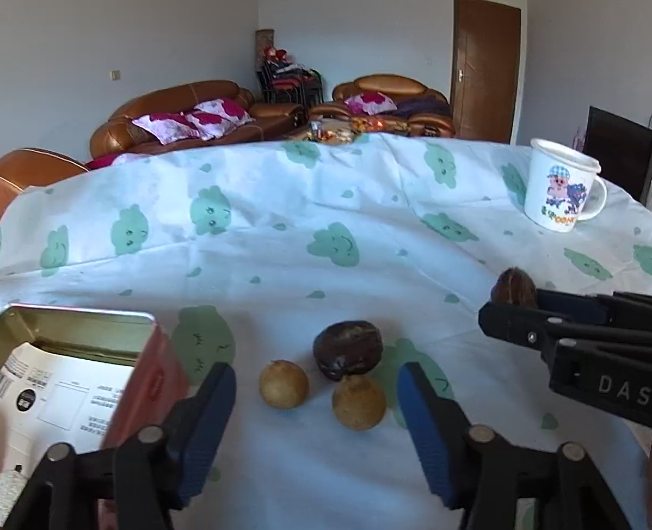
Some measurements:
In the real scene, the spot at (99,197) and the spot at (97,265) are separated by 9.0 centimeters, point to point.
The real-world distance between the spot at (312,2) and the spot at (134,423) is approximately 483.7 centimeters.
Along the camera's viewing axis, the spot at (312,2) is 339.1 centimeters out.
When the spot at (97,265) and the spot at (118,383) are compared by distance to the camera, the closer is the spot at (118,383).
